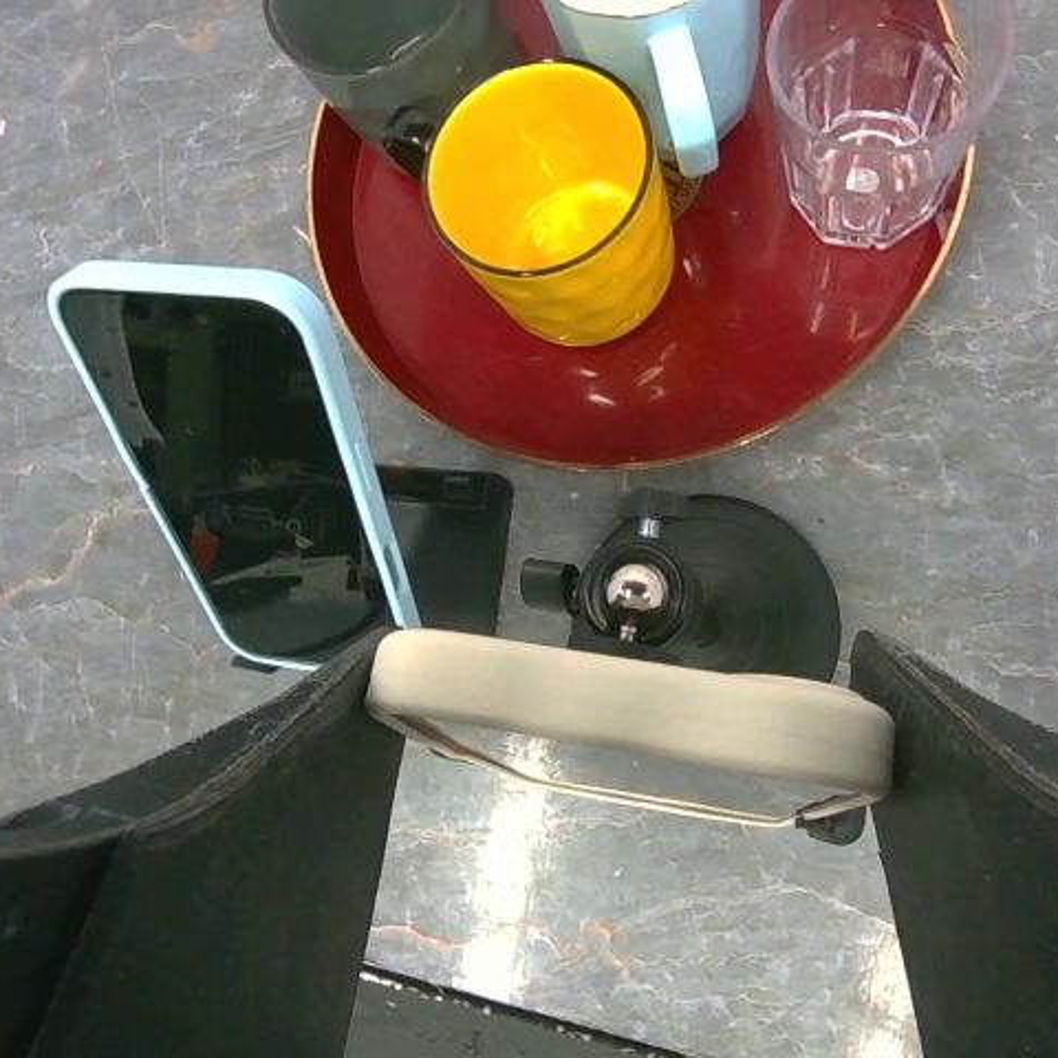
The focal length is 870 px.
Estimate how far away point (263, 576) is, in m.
0.280
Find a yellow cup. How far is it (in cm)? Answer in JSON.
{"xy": [543, 177], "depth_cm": 37.9}
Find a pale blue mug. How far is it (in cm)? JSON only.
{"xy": [684, 54], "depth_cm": 29.6}
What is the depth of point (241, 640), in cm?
30.7
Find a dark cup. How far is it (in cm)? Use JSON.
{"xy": [391, 65], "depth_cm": 33.2}
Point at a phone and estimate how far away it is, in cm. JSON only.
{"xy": [214, 375], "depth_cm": 22.7}
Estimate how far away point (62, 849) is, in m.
0.061
